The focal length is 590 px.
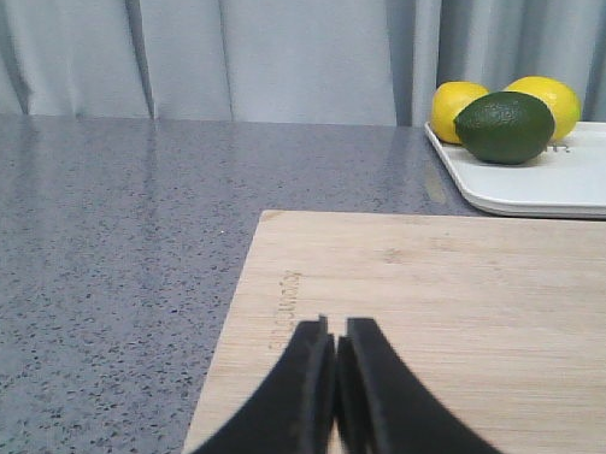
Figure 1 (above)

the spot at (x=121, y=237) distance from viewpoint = 15.1 inches
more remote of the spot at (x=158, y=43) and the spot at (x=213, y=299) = the spot at (x=158, y=43)
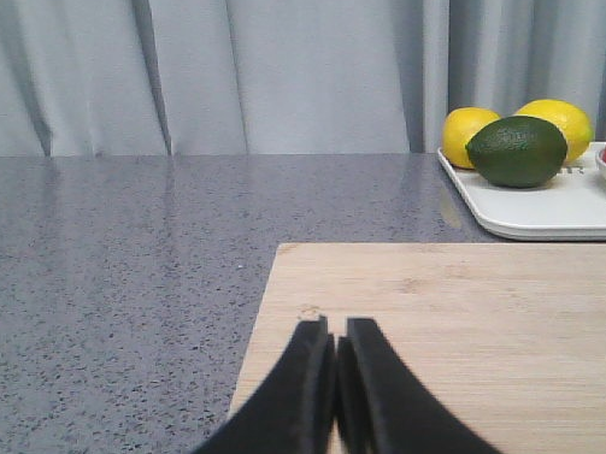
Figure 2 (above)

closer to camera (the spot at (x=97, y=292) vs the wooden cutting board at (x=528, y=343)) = the wooden cutting board at (x=528, y=343)
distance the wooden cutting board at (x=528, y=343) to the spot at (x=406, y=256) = 4.3 inches
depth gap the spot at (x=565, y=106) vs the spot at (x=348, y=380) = 18.8 inches
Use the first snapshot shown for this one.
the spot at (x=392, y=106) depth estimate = 26.7 inches
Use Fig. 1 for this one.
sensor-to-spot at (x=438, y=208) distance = 17.3 inches
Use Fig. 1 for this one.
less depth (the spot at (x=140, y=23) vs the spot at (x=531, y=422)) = the spot at (x=531, y=422)
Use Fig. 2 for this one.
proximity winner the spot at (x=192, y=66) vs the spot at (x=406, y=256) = the spot at (x=406, y=256)
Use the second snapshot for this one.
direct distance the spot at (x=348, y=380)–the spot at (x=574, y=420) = 6.0 inches
